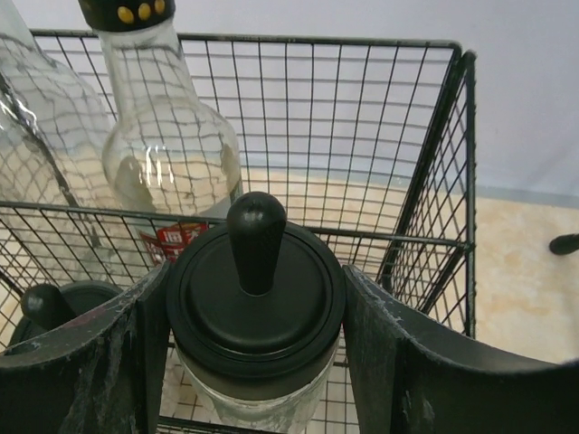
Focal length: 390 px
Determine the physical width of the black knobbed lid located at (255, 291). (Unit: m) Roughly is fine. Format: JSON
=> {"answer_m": 0.06}
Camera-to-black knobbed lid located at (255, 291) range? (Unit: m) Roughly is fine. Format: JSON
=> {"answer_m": 0.12}
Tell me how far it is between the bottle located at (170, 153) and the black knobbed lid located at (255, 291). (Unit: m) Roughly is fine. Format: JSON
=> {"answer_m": 0.08}
